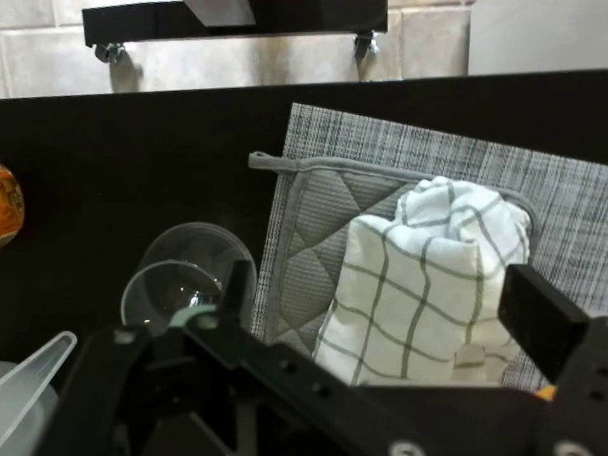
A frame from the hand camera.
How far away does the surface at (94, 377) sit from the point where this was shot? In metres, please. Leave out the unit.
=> 0.091
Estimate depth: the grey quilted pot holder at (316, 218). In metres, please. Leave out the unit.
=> 0.381
